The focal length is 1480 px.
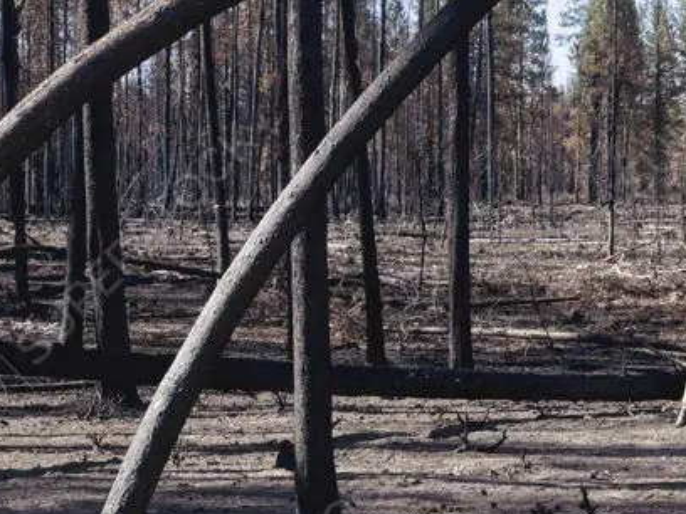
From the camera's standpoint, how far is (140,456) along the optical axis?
15.9 feet

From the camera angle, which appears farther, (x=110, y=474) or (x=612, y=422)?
(x=612, y=422)

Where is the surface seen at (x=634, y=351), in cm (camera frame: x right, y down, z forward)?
(352, 116, 1819)

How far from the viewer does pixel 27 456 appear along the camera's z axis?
1148 centimetres

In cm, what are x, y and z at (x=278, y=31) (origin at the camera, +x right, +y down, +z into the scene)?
(-97, -336, 2223)

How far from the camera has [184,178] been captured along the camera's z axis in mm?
45830

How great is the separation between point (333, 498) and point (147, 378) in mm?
3609

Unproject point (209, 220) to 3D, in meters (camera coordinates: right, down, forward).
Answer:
(-3.70, -0.99, 40.93)

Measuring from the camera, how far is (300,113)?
863cm

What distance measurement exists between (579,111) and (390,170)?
1285cm

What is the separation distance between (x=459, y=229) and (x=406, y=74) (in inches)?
356

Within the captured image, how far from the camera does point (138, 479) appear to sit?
4846 mm

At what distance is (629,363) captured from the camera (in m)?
17.1

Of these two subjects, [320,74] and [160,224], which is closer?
[320,74]

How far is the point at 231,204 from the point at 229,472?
3329cm

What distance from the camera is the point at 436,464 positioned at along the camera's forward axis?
37.1ft

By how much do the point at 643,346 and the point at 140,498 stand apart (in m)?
13.4

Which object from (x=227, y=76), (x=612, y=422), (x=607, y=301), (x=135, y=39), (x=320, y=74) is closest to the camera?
(x=135, y=39)

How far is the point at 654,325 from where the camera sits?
69.4ft

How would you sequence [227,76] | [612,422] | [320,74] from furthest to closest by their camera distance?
1. [227,76]
2. [612,422]
3. [320,74]

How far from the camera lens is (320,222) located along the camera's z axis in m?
8.69

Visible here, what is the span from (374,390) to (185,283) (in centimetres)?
1304

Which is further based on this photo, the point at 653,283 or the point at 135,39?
the point at 653,283
